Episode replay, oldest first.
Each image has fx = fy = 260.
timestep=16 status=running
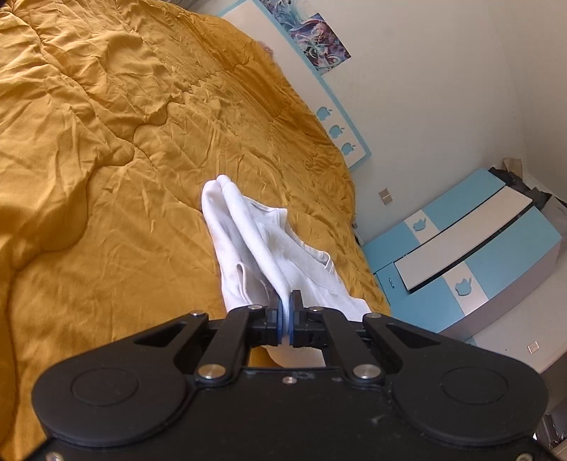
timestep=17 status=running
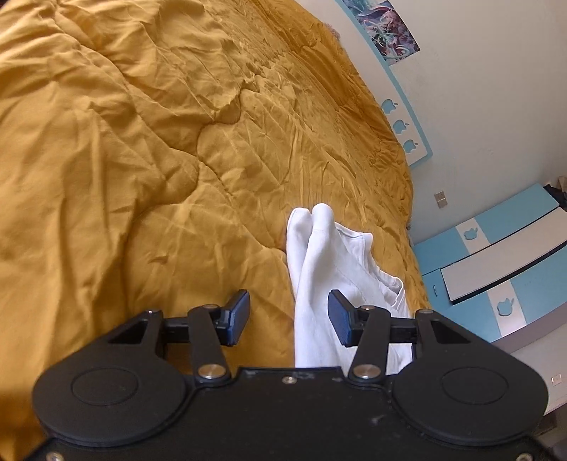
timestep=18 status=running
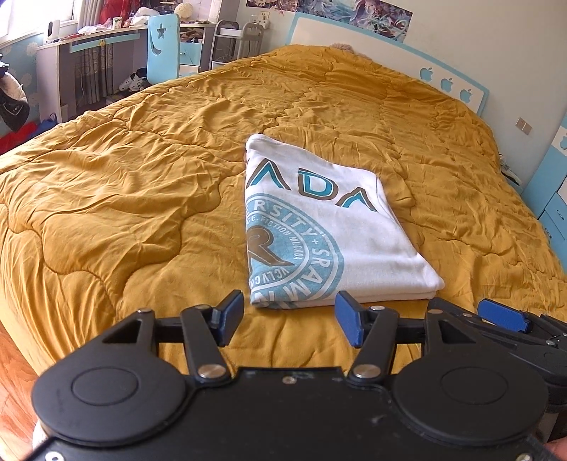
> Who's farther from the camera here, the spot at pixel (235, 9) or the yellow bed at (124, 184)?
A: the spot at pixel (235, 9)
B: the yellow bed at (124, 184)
A
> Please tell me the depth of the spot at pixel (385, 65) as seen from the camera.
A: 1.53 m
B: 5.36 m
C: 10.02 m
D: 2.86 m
A
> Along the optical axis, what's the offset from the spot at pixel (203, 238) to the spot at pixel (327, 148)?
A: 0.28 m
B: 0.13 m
A
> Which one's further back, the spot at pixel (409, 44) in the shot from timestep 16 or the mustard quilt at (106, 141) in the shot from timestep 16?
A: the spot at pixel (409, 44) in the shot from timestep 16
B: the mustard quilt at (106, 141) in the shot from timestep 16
A
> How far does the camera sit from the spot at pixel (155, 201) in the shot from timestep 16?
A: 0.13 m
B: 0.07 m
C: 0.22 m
C
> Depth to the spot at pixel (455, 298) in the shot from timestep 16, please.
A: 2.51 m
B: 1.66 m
B
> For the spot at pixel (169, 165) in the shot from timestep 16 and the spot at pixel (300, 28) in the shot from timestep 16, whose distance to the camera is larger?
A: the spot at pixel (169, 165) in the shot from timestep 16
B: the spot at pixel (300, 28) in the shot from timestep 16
B
